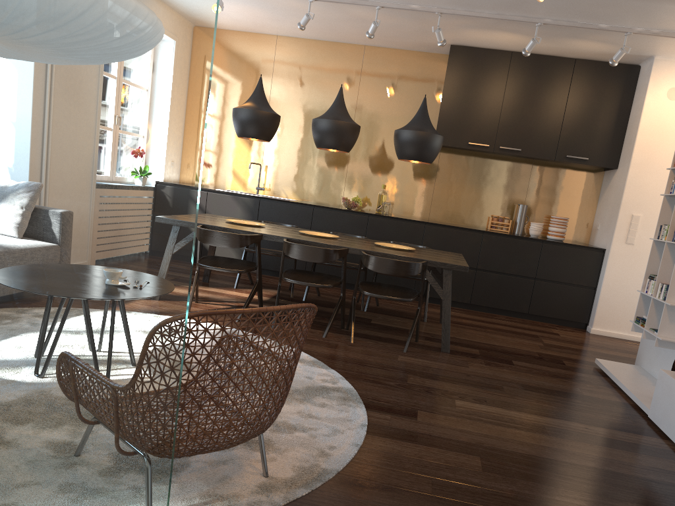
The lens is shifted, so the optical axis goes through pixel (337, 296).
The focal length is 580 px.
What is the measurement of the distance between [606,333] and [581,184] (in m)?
1.78

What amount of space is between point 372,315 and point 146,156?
15.0 ft

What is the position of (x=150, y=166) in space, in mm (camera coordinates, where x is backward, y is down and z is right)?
(-917, -205, -294)

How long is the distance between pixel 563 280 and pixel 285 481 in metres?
4.90

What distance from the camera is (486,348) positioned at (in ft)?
15.7

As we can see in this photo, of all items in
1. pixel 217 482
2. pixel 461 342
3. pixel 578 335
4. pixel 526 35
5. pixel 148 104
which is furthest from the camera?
pixel 578 335

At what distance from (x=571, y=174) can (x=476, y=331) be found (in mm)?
2600

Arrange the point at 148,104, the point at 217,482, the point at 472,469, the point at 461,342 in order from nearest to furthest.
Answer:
the point at 148,104 < the point at 217,482 < the point at 472,469 < the point at 461,342

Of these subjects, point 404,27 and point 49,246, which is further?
point 404,27

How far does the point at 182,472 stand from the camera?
2.14 meters

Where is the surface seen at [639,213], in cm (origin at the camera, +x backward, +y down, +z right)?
(-588, -84, 305)

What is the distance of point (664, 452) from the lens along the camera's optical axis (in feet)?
10.0

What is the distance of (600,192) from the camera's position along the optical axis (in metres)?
6.69

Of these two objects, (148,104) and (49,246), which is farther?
(49,246)

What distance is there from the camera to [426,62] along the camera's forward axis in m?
6.77

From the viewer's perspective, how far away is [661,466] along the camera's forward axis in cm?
288

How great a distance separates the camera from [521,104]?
6.24 metres

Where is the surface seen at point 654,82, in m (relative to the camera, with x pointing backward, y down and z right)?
(-5.67, -2.08, 3.08)

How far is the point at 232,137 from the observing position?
728cm

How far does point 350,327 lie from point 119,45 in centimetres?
401

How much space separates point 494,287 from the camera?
636cm

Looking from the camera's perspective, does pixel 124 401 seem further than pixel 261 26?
No

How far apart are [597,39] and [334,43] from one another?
294 cm
